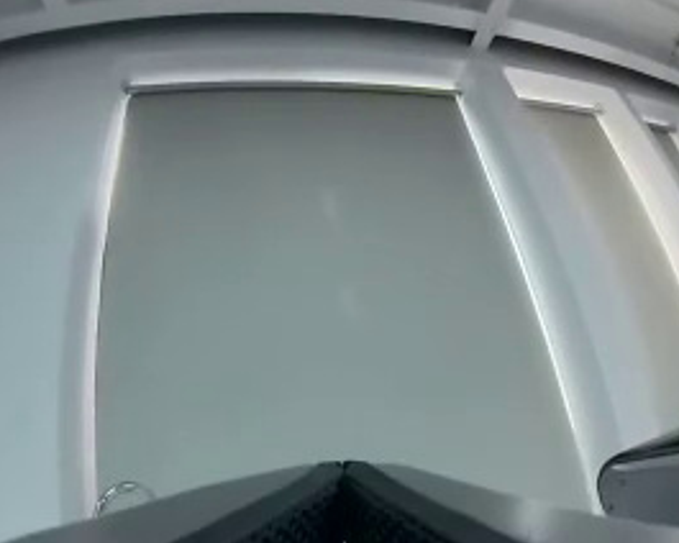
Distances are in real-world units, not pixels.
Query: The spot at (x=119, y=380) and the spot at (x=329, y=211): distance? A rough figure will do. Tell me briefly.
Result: Around 0.9 meters, point to point.
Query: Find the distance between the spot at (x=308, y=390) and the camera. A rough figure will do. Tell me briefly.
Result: 1.1 meters.
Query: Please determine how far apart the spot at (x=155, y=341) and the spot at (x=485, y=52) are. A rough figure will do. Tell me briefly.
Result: Straight line: 2.0 meters.
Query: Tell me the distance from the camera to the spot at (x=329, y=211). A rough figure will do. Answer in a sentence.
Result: Its depth is about 1.4 meters.
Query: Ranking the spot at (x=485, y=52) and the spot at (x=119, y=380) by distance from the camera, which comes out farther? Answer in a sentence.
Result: That would be the spot at (x=485, y=52).
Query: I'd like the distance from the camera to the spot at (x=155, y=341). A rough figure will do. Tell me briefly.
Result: About 1.1 meters.
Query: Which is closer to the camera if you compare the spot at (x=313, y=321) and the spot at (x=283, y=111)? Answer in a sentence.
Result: The spot at (x=313, y=321) is closer.
